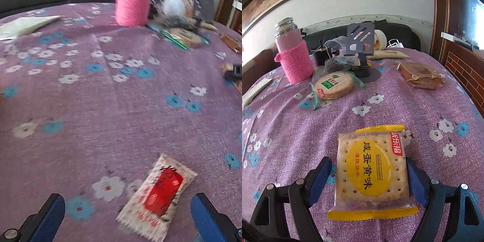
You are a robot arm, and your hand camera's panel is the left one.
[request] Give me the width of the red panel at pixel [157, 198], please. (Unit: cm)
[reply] 2.1
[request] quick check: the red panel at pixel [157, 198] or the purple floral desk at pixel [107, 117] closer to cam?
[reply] red panel
